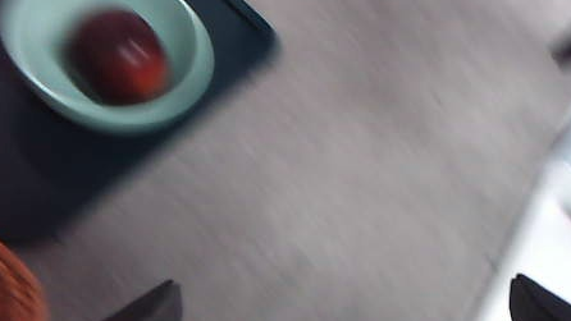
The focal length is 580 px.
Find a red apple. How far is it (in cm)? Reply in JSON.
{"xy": [117, 56], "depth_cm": 37.9}
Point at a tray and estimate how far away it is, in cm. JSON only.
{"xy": [23, 166], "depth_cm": 37.7}
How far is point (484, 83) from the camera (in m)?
0.600
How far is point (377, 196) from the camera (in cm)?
48.0
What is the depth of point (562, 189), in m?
0.570
